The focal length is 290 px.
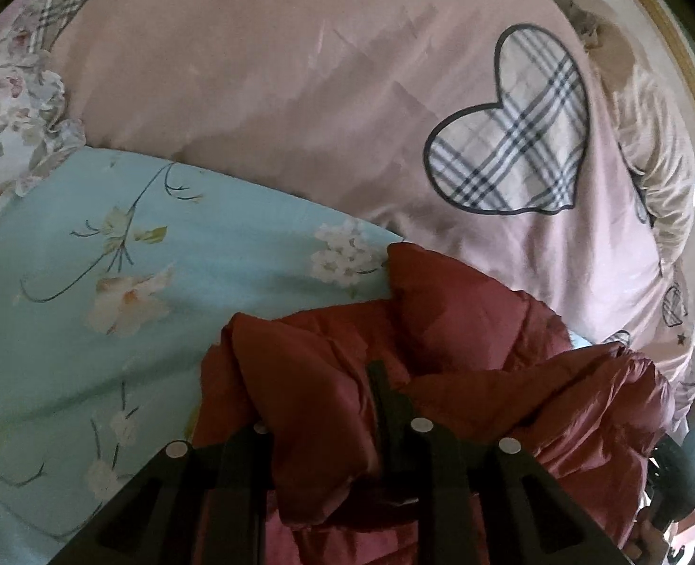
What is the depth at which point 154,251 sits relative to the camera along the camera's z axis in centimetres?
19.3

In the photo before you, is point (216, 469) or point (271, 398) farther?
point (271, 398)

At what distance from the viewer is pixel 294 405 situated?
83 mm

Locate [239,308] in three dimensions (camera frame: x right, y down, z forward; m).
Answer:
(-0.080, 0.019, 0.206)

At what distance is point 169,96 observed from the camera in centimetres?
18.6

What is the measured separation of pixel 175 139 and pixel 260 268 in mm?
156

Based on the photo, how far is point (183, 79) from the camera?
176 mm

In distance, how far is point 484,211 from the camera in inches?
10.40

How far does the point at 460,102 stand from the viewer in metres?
0.190

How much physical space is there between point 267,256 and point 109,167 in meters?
0.196

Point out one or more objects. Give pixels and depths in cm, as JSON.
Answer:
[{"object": "pale-blue floral sheet", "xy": [115, 248], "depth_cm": 17.8}, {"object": "puffy dark-red quilted jacket", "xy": [471, 325], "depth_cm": 20.9}]

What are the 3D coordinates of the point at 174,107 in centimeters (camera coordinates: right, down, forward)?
(-15.3, -15.9, 19.4)

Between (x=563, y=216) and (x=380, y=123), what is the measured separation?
22.8 cm

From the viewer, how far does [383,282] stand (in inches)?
10.31

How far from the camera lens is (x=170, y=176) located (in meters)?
0.222

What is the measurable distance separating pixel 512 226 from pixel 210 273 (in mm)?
296

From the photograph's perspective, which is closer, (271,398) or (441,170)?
(271,398)
